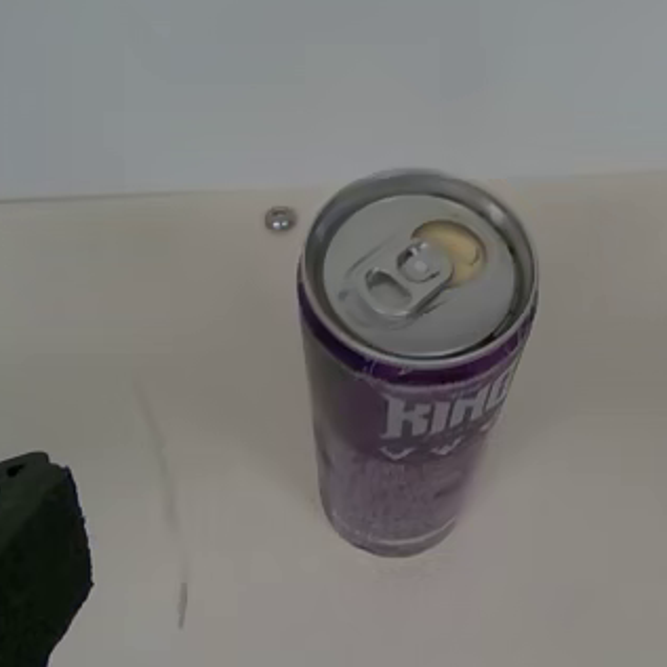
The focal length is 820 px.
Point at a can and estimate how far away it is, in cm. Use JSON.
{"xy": [419, 268], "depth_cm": 18.8}
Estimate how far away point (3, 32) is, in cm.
28.7
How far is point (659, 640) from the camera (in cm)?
30.7
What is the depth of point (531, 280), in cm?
18.9
